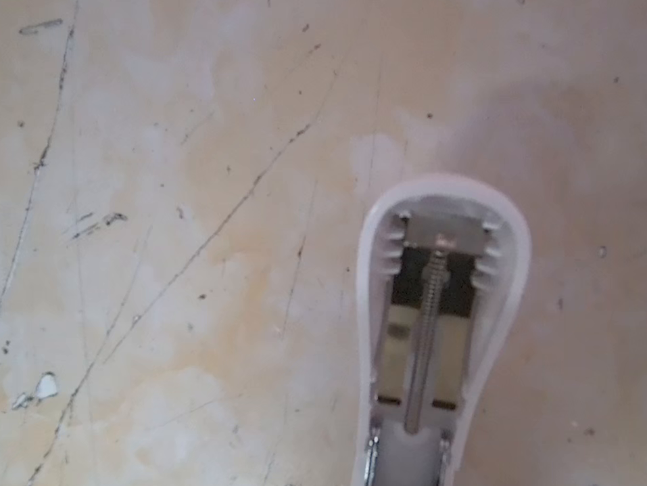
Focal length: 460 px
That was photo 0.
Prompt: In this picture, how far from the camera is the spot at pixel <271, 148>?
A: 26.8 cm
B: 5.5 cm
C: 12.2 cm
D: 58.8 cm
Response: C: 12.2 cm

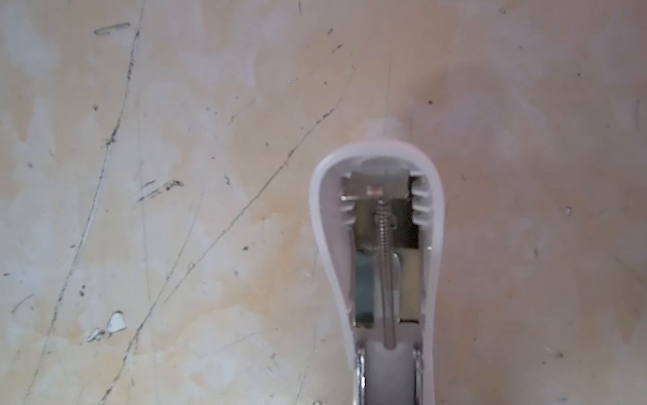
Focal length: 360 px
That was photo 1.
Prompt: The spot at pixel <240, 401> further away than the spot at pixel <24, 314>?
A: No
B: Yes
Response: A: No

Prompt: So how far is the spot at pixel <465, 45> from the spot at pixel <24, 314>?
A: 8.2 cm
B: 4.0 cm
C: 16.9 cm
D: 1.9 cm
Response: C: 16.9 cm

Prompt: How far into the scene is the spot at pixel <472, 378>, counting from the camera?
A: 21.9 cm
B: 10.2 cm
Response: B: 10.2 cm

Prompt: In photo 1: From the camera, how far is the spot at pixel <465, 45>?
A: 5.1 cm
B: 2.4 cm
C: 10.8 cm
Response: C: 10.8 cm

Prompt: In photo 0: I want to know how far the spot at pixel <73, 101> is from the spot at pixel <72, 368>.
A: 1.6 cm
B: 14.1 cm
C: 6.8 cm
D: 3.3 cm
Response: C: 6.8 cm

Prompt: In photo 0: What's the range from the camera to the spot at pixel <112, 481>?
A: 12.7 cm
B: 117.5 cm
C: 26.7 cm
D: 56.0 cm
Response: A: 12.7 cm

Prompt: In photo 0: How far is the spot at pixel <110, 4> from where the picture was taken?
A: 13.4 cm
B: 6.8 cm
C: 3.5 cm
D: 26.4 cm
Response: A: 13.4 cm

